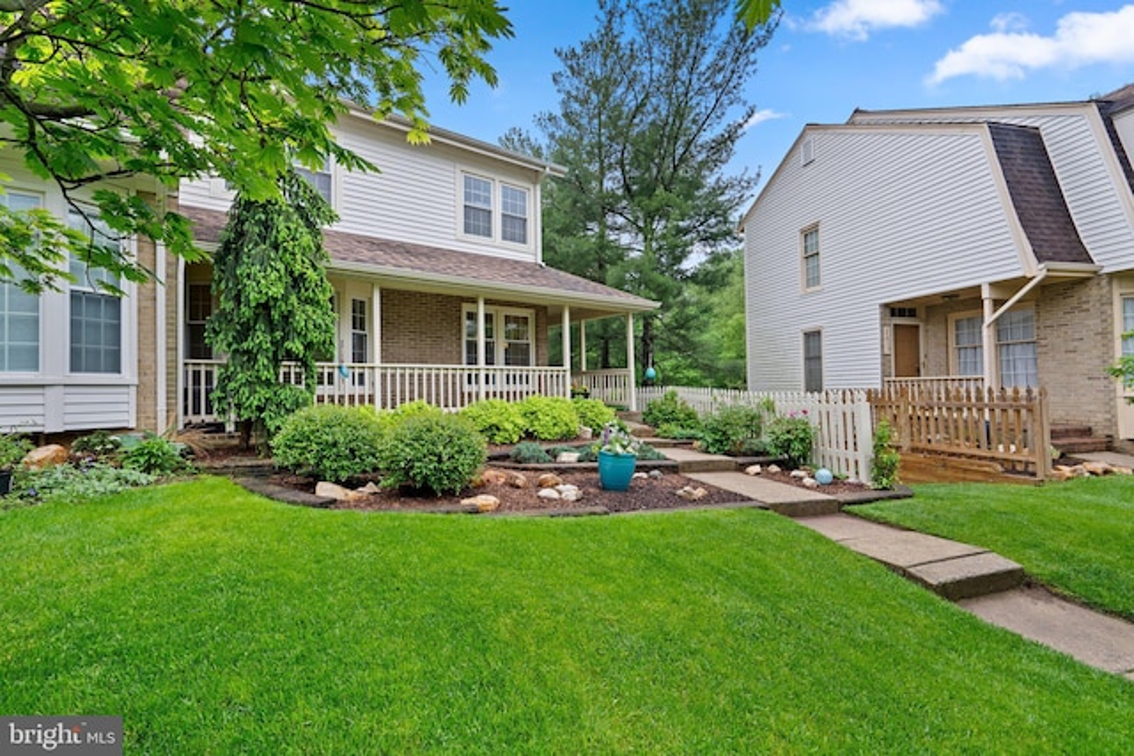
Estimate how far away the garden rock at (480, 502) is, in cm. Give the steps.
Edge pixels: (460, 503), (500, 503)
Real span ~ 37.3 cm
Apparent span = 500 - 460 = 40 px
Focal length ~ 540 px
Depth = focal length * real span / apparent span = 540 * 37.3 / 40 = 503.6 cm
